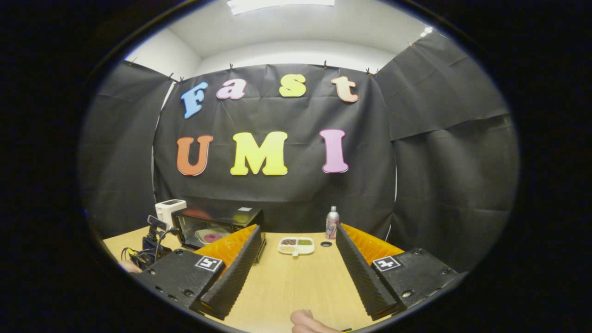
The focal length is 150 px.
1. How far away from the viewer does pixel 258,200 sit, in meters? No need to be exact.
0.83 meters
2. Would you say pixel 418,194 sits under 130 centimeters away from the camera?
yes
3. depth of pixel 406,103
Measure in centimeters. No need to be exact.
64 centimeters
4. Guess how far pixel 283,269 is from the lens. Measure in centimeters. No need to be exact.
41 centimeters
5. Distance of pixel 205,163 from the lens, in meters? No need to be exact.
0.82 meters
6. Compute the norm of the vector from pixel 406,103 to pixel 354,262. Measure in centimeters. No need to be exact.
101 centimeters
